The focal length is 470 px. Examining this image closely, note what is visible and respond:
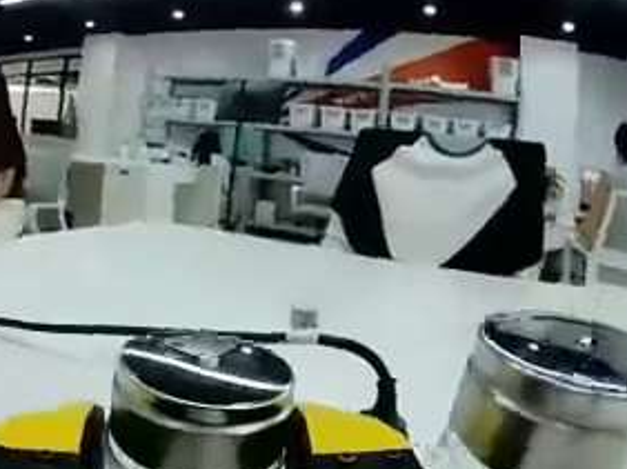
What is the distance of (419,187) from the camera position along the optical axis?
0.968 m

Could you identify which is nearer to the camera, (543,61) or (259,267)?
(259,267)

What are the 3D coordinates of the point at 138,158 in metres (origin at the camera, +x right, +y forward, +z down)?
(-1.425, 3.636, -0.623)

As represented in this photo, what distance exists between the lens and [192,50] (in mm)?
5027

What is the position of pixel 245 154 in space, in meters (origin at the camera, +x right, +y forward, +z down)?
(-0.548, 3.778, -0.655)

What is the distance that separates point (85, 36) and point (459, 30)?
440.4 cm

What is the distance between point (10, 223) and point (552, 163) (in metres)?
4.621

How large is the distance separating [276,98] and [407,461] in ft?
11.900

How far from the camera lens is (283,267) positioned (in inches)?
27.45

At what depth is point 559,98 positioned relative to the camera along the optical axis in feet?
14.087

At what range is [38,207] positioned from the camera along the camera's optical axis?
1997mm

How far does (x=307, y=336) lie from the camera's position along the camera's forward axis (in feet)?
0.842

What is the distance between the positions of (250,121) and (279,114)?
23.6cm

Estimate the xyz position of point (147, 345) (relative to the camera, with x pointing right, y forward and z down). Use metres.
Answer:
(-0.042, 0.115, 0.030)

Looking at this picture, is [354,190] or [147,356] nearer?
[147,356]

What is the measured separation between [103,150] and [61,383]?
5.106 meters

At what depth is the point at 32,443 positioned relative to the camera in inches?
2.89

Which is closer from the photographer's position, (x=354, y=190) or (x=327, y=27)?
(x=354, y=190)

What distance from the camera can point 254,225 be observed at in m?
4.840

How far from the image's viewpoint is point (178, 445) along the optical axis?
9.3cm

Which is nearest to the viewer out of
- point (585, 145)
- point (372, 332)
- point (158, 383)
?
point (158, 383)

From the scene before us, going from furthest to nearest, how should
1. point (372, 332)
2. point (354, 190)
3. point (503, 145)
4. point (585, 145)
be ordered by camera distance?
point (585, 145) > point (354, 190) > point (503, 145) > point (372, 332)

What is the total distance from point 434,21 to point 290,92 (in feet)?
6.172
